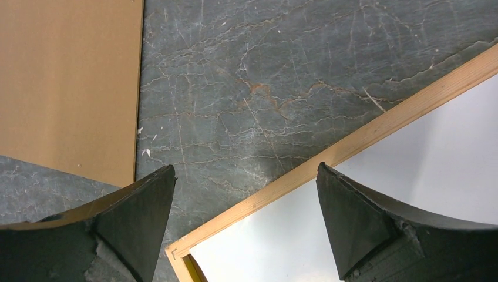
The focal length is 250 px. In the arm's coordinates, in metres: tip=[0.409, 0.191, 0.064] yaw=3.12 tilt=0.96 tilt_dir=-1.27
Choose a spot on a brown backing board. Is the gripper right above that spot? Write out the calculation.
Brown backing board: pixel (71, 40)
Going straight down, the gripper lands at: (273, 163)
Error right in the image ≈ -0.244 m
Error up in the image ≈ 0.135 m
Image right, in the arm's axes = (cos(yaw), sin(yaw)) = (cos(3.12), sin(3.12)) = (-1.000, 0.022)
Image up, in the arm's axes = (-sin(yaw), cos(yaw)) = (-0.022, -1.000)
Move = error right × image right + error up × image up = -0.244 × (-1.000, 0.022) + 0.135 × (-0.022, -1.000) = (0.241, -0.140) m
Target = tip + move = (0.409, 0.191) + (0.241, -0.140) = (0.650, 0.051) m
Length of the move = √(0.241² + (-0.140)²) = 0.279 m
Lined up (within 0.02 m)? 0.279 ≥ 0.02, so no
